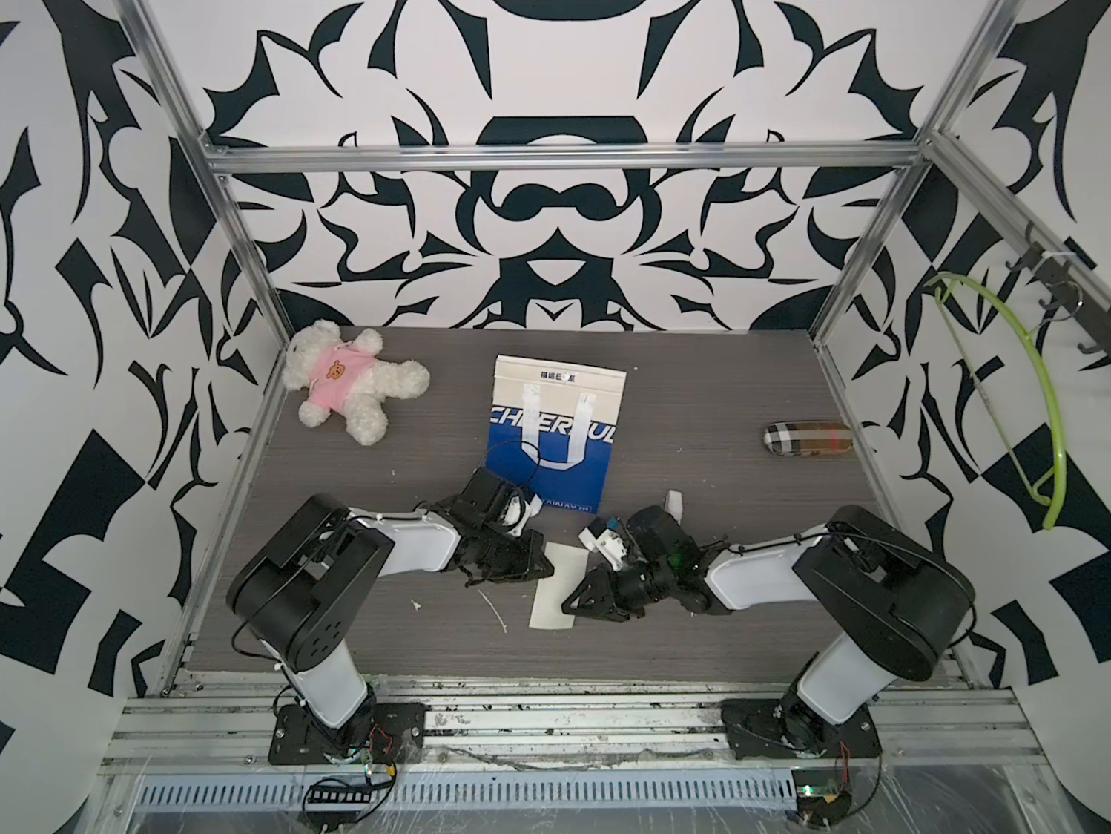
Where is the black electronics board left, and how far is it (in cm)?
(325, 794), 73.6 cm
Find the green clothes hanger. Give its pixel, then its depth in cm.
(1036, 490), 71.2 cm
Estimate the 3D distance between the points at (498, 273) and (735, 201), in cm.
47.2
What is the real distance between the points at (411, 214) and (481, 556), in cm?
63.9
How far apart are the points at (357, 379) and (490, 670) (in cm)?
54.9
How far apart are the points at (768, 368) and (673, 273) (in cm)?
28.6
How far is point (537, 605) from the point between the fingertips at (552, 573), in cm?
5.6
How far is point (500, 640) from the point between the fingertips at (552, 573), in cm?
12.7
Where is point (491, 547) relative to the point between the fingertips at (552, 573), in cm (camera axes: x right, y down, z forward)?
-9.1, -6.8, -10.1
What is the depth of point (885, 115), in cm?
91.2
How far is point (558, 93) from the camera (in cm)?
88.4
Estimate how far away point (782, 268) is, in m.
1.15
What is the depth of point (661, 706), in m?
0.79
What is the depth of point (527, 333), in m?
1.26
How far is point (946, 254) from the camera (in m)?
0.90
